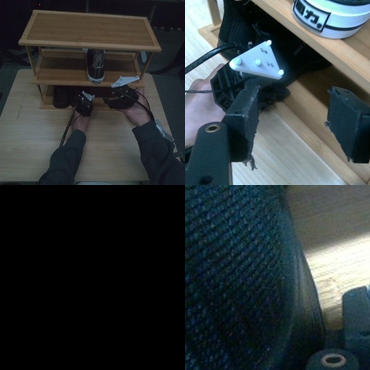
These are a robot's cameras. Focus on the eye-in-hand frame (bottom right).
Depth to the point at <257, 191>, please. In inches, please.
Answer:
2.9 inches from the camera.
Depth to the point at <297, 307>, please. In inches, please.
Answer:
2.9 inches from the camera.
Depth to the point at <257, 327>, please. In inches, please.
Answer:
2.6 inches from the camera.
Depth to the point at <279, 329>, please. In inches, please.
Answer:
2.8 inches from the camera.
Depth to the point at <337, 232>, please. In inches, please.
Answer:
5.7 inches from the camera.
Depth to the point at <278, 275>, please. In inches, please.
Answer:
2.9 inches from the camera.
